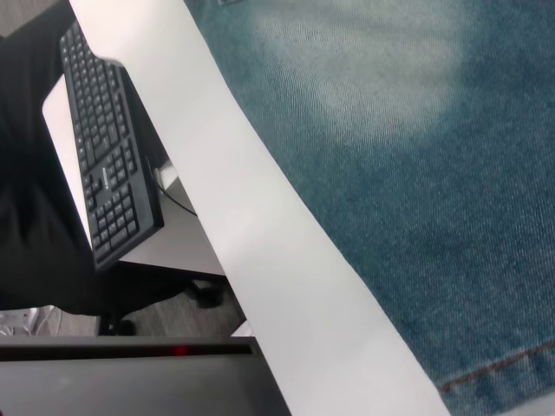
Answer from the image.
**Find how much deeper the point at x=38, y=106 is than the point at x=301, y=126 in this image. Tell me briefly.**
Roughly 25.0 inches farther from the camera.

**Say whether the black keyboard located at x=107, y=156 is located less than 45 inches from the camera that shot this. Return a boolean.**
true

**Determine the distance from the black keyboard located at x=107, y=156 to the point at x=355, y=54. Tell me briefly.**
About 19.1 inches apart.

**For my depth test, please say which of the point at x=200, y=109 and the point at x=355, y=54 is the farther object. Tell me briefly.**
The point at x=200, y=109, I'd say.

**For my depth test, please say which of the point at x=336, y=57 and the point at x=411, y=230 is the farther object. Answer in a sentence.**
The point at x=336, y=57, it's more distant.

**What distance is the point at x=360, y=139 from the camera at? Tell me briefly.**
10.2 inches, roughly.

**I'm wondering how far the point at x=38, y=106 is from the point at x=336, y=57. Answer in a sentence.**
That's roughly 31.1 inches.

